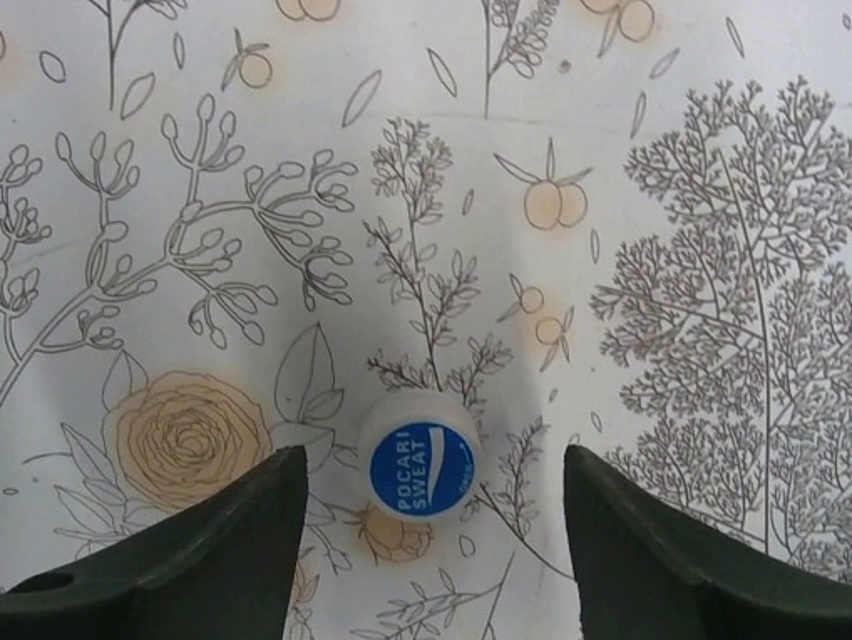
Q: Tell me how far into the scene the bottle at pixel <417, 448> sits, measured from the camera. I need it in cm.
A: Somewhere near 15 centimetres.
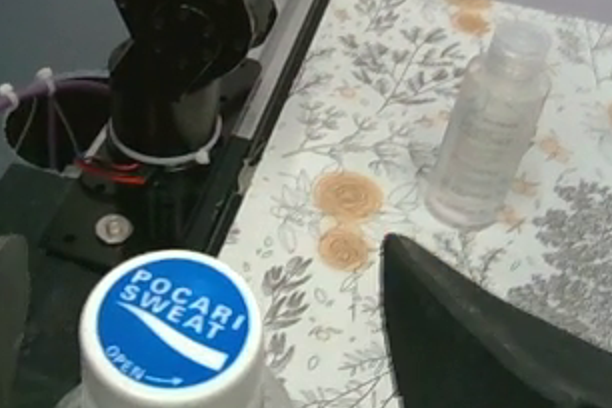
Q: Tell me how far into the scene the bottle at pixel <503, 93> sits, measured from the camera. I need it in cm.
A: Somewhere near 38 centimetres.
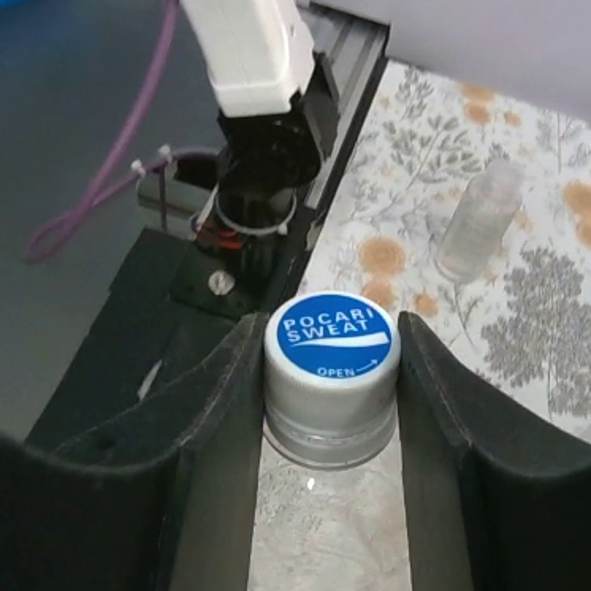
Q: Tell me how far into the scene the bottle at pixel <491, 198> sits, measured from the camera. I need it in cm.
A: Somewhere near 44 centimetres.
